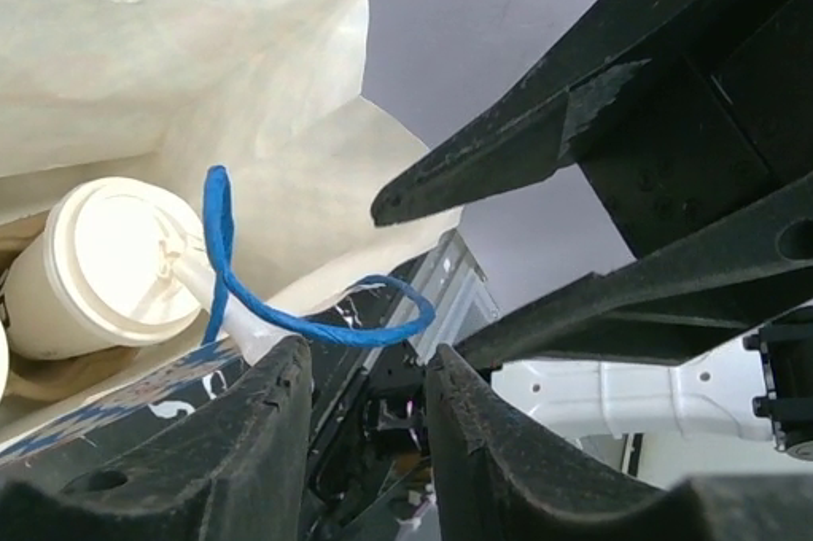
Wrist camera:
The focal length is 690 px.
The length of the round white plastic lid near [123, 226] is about 85 mm.
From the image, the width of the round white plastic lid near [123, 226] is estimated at 60 mm.
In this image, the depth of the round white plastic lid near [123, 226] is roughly 345 mm.
